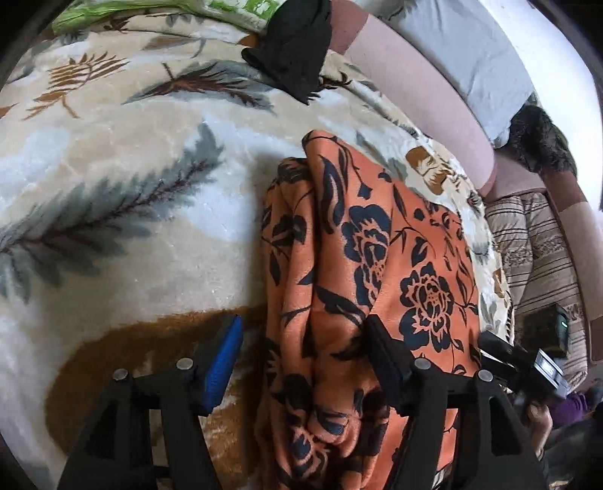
(1) What is the distance between the camera and the orange floral cloth @ <377, 256>, in m? Digits only.
Solution: 0.120
(2) Depth estimate for the leaf-print blanket @ <132, 181>, please. Measure in m. Digits only.
Solution: 0.104
(3) Tell me whether pixel <184, 296> is closer to the camera than pixel <268, 200>. Return a boolean.
Solution: True
(4) Check whether the distance from the camera to pixel <288, 363> exceeds 0.05 meters. Return a boolean.
Solution: True
(5) Order pixel <473, 346> and pixel <298, 378> by distance to the camera: which is closest?
Solution: pixel <298, 378>
(6) distance from the leaf-print blanket @ <132, 181> to the orange floral cloth @ <377, 256>, in m? Digits only.
Solution: 0.147
(7) depth from camera for pixel <202, 302>
Measure in m. Digits only.
Solution: 0.111
(8) please estimate depth for pixel <289, 206>
Measure in m. Digits only.
Solution: 0.125
